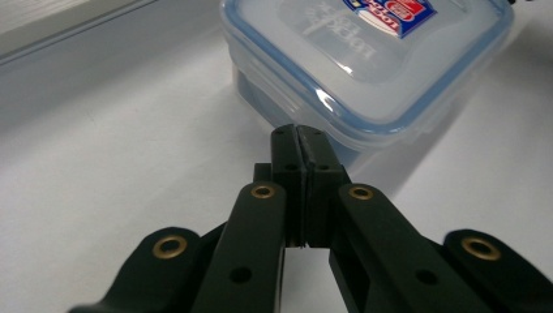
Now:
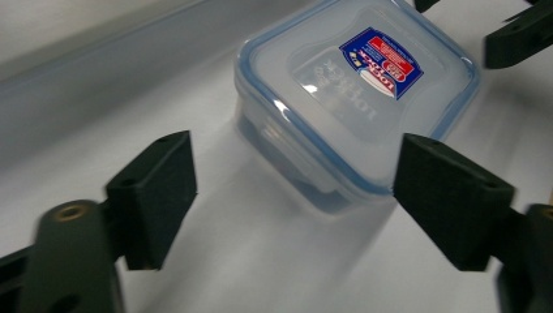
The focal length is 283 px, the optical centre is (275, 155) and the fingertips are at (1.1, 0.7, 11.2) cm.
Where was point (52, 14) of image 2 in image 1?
out of view
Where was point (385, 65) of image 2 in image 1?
[389, 5]
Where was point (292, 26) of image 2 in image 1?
out of view
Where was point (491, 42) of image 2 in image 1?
out of view
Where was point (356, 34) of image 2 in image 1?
out of view
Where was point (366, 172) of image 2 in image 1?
[363, 112]
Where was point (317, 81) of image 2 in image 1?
[308, 21]
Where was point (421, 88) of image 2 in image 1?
[434, 27]
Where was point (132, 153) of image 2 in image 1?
[133, 114]
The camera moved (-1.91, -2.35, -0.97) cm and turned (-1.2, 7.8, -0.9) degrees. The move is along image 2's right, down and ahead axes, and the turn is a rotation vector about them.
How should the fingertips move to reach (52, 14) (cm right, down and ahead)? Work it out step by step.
Match in image 1: out of view, so can't triangulate
Depth: about 14.3 cm
Right of the camera = (x - centre x) * depth / focal length = (52 - 275) * 14.3 / 283 = -11.3 cm
Down from the camera = (y - centre y) * depth / focal length = (14 - 155) * 14.3 / 283 = -7.1 cm
Offset = (right, down, depth) - fingertips = (-11.3, -7.1, 14.3) - (1.1, 0.7, 11.2) = (-12.4, -7.8, 3.1) cm
Would closing now pinch that exact spot? no
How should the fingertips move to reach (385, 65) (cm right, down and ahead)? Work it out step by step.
Match in image 1: (389, 5)
Lens distortion: small
Corrected for the turn = (389, 5) rotated by (1.2, -7.8, 0.9) degrees = (350, 6)
Parallax in y = 6 - 65 = -59 px
Pixels from centre = 6 - 155 = -149 px
Depth = (focal length * move down - pixels from centre * move ahead) / parallax = (283 * (-2.35) - (-149) * (-0.97)) / (-59) = (-665.05 - 144.53) / (-59) = -809.58 / (-59) = 13.7 cm
Right of the camera = (x - centre x) * depth / focal length = (385 - 275) * 13.7 / 283 = 5.3 cm
Down from the camera = (y - centre y) * depth / focal length = (65 - 155) * 13.7 / 283 = -4.4 cm
Offset = (right, down, depth) - fingertips = (5.3, -4.4, 13.7) - (1.1, 0.7, 11.2) = (4.2, -5.1, 2.5) cm
Would closing now pinch that exact spot? no
